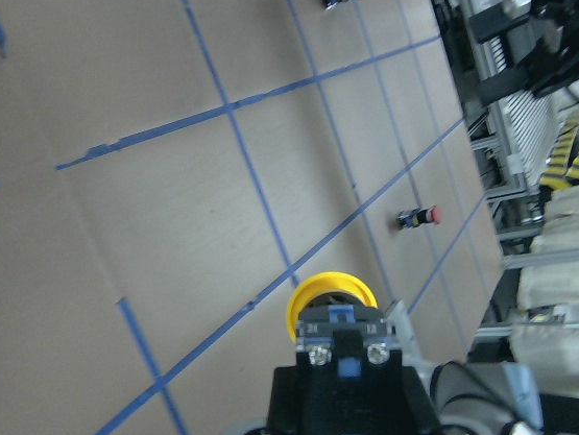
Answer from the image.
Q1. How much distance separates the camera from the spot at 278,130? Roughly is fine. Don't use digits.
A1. Seven hundred twenty-three millimetres

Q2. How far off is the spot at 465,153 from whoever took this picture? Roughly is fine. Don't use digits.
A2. One thousand three hundred ninety-two millimetres

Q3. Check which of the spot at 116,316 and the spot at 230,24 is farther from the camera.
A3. The spot at 230,24

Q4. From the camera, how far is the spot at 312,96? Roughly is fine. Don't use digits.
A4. Eight hundred eight millimetres

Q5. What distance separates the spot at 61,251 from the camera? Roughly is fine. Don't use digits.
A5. Four hundred forty-five millimetres

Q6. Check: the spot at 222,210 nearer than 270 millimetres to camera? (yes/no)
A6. No

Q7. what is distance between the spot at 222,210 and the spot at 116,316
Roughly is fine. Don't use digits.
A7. One hundred ninety millimetres

